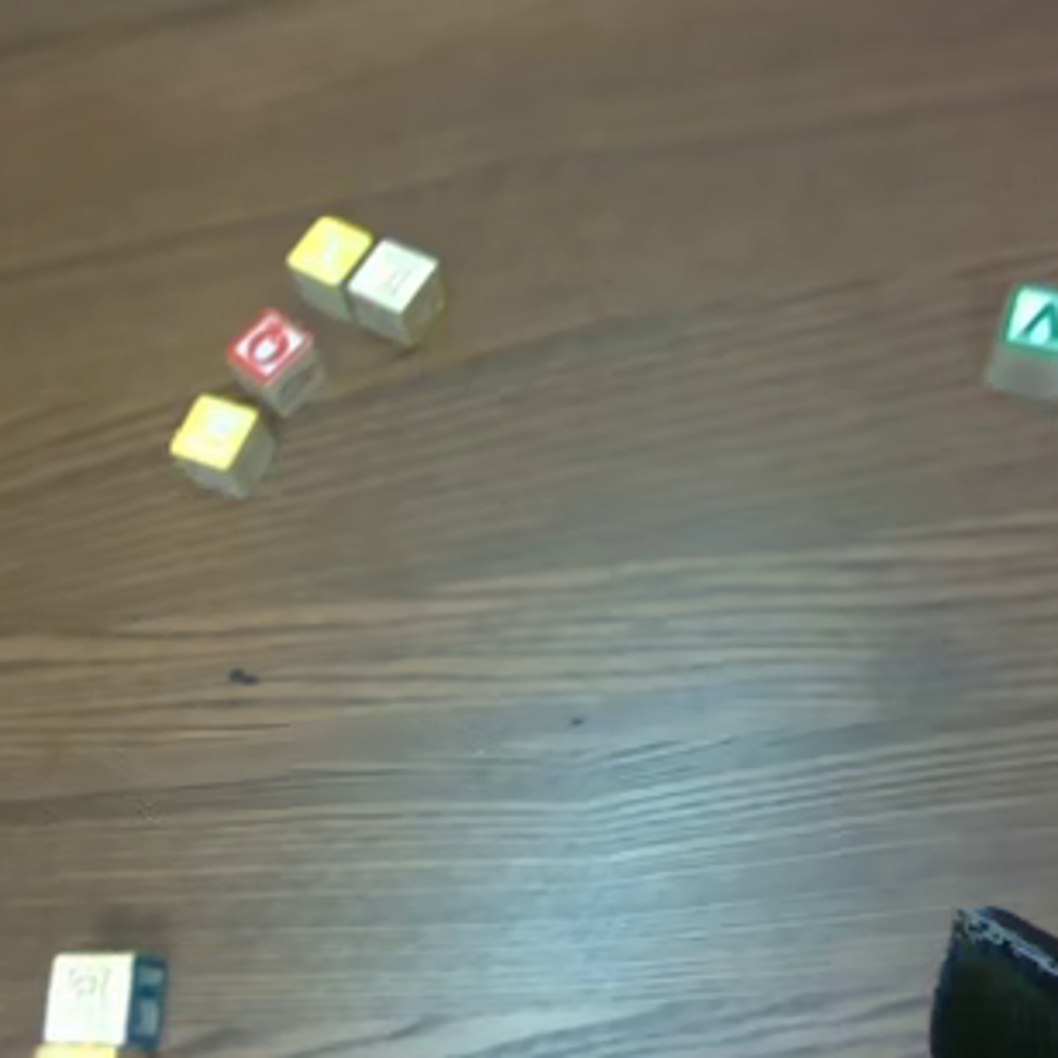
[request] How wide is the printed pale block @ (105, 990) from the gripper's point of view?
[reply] Close to 1.1 in.
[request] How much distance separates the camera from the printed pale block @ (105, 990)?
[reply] I'd say 15.4 in.
